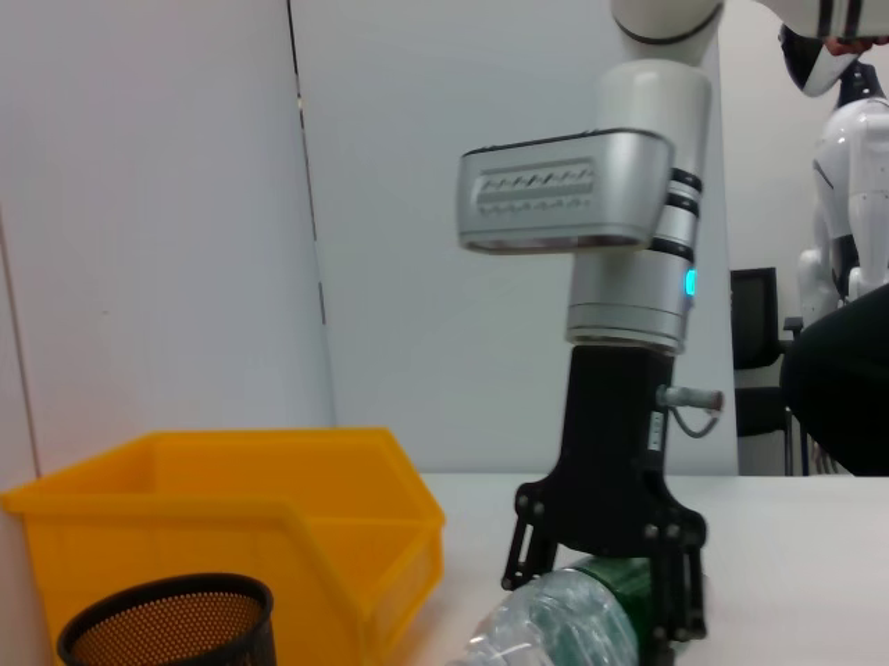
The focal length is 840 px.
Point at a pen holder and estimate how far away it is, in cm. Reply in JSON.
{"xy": [168, 626], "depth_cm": 36.4}
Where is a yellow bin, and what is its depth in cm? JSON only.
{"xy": [238, 515], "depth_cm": 42.6}
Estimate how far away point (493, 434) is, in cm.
81.2
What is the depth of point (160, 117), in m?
0.616
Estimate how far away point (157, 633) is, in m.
0.362
